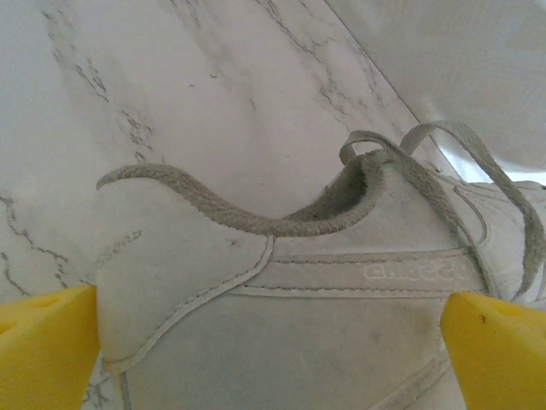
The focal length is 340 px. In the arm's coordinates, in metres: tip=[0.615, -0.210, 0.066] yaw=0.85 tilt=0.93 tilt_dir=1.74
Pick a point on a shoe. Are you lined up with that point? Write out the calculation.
Shoe: pixel (234, 309)
Spot straight below the gripper: (275, 307)
Offset right in the image ≈ -0.018 m
Offset up in the image ≈ 0.002 m
Image right, in the arm's axes = (cos(yaw), sin(yaw)) = (cos(0.85), sin(0.85)) = (0.660, 0.751)
Image up, in the arm's axes = (-sin(yaw), cos(yaw)) = (-0.751, 0.660)
Move = offset right × image right + offset up × image up = -0.018 × (0.660, 0.751) + 0.002 × (-0.751, 0.660) = (-0.013, -0.012) m
Target = tip + move = (0.615, -0.210) + (-0.013, -0.012) = (0.602, -0.222) m
Distance to move = √((-0.013)² + (-0.012)²) = 0.018 m
Lined up (within 0.02 m)? 0.018 < 0.02, so yes
